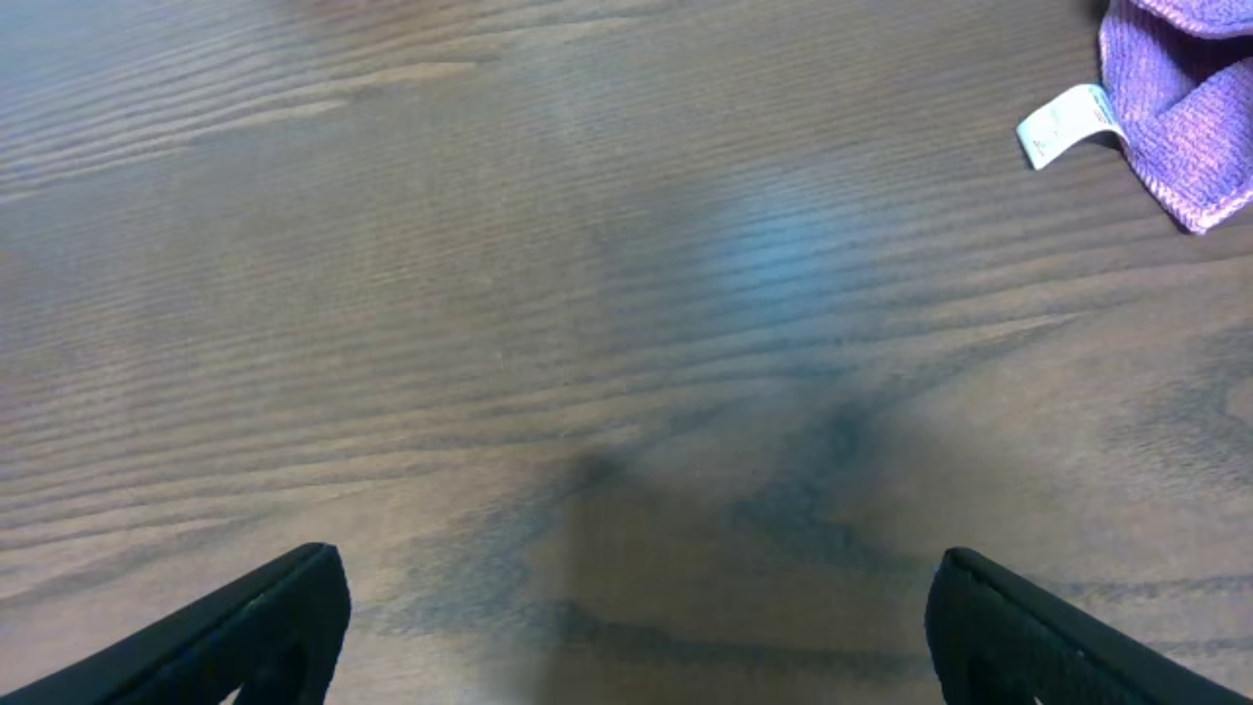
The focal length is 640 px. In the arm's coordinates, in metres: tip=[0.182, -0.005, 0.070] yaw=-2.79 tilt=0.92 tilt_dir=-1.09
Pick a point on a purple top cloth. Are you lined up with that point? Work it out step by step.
Purple top cloth: at (1177, 42)
Spot straight below the gripper: (679, 616)
Error right in the picture ≈ 0.175 m
Error up in the picture ≈ 0.179 m
Picture right, in the arm's axes = (cos(yaw), sin(yaw)) = (cos(-2.79), sin(-2.79)) = (-0.939, -0.344)
Picture up, in the arm's axes = (-sin(yaw), cos(yaw)) = (0.344, -0.939)
Move = error right · picture right + error up · picture up = 0.175 · (-0.939, -0.344) + 0.179 · (0.344, -0.939) = (-0.103, -0.228) m
Target = tip + move = (0.182, -0.005) + (-0.103, -0.228) = (0.079, -0.233) m
Distance to move = √((-0.103)² + (-0.228)²) = 0.250 m
Lined up (within 0.02 m)? 0.250 ≥ 0.02, so no
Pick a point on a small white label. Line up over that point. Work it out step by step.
Small white label: at (1077, 116)
Spot straight below the gripper: (679, 616)
Error right in the picture ≈ 0.138 m
Error up in the picture ≈ 0.154 m
Picture right, in the arm's axes = (cos(yaw), sin(yaw)) = (cos(-2.79), sin(-2.79)) = (-0.939, -0.344)
Picture up, in the arm's axes = (-sin(yaw), cos(yaw)) = (0.344, -0.939)
Move = error right · picture right + error up · picture up = 0.138 · (-0.939, -0.344) + 0.154 · (0.344, -0.939) = (-0.077, -0.192) m
Target = tip + move = (0.182, -0.005) + (-0.077, -0.192) = (0.105, -0.197) m
Distance to move = √((-0.077)² + (-0.192)²) = 0.207 m
Lined up already (within 0.02 m)? 0.207 ≥ 0.02, so no
